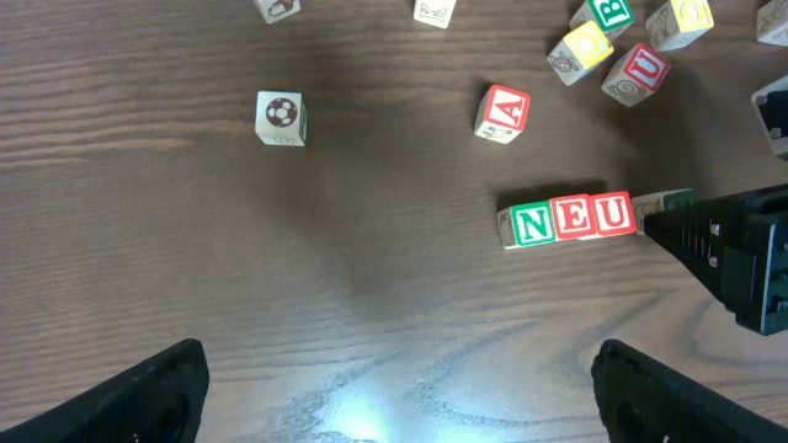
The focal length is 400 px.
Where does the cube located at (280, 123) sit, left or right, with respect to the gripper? left
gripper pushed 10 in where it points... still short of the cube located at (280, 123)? nope
